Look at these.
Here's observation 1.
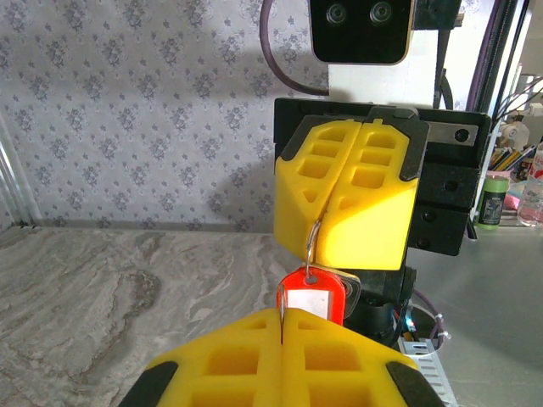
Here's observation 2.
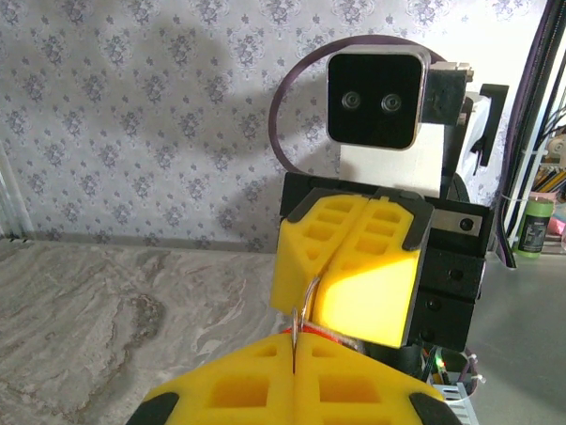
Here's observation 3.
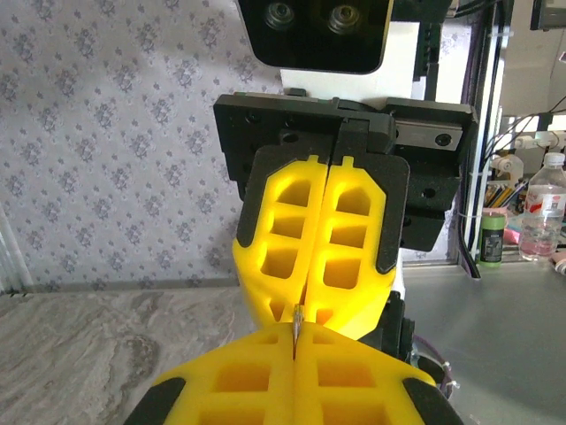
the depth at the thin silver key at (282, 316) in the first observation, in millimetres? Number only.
83

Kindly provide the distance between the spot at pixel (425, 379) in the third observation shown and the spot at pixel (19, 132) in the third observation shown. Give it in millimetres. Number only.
874

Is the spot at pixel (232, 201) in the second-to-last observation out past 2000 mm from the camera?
No

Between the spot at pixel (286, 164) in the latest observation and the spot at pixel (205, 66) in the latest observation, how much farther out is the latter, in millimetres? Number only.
523

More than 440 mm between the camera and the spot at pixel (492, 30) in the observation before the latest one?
Yes

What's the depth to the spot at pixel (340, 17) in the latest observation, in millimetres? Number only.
101

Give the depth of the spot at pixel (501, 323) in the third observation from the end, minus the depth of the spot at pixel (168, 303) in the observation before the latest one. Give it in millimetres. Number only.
-109

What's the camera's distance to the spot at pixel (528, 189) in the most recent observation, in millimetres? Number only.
724

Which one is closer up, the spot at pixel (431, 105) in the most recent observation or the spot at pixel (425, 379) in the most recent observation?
spot at pixel (425, 379) in the most recent observation

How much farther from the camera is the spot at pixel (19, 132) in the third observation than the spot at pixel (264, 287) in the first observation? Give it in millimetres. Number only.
138

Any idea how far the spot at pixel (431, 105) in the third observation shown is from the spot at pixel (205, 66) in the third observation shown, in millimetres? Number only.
595

